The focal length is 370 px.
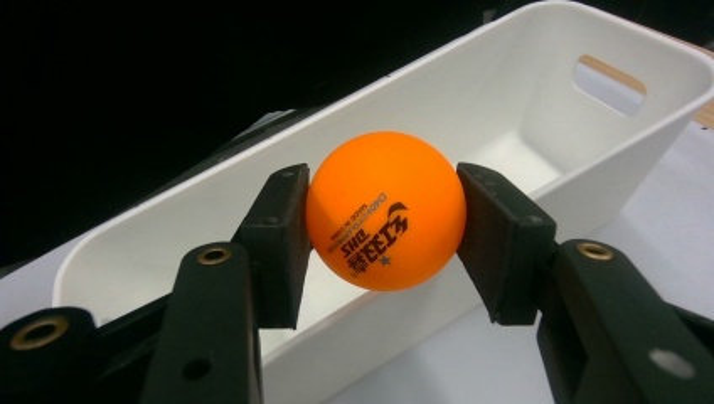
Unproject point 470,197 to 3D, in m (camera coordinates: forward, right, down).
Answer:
(0.092, 0.029, -0.001)

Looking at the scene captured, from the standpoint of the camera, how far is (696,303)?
0.183 meters

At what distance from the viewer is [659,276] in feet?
0.635

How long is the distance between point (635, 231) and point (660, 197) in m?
0.031

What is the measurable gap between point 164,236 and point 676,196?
0.958 ft

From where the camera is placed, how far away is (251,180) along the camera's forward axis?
186 mm

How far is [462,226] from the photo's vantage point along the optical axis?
0.091 meters

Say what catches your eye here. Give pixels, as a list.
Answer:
- orange ball (386, 209)

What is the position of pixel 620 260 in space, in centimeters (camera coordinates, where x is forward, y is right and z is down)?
(6.9, 5.0, 1.1)

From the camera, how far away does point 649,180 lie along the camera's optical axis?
22.8 centimetres

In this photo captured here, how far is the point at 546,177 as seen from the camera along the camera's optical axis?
247mm

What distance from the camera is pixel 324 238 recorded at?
88 millimetres

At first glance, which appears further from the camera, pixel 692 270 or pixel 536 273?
pixel 692 270

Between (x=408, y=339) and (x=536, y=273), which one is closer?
(x=536, y=273)

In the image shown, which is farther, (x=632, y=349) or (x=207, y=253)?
(x=207, y=253)

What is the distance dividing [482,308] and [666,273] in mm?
98

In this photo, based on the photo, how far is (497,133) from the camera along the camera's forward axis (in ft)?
0.838

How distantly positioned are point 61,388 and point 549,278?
8.3cm
